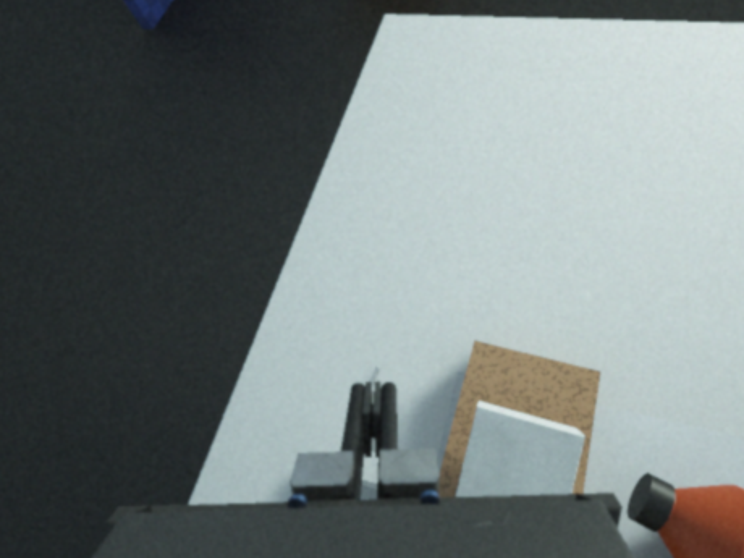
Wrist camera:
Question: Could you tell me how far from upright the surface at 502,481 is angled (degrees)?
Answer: about 72°

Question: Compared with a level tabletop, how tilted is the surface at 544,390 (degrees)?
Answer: about 0°

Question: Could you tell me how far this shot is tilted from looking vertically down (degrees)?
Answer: about 30°

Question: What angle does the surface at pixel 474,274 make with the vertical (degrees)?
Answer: about 90°

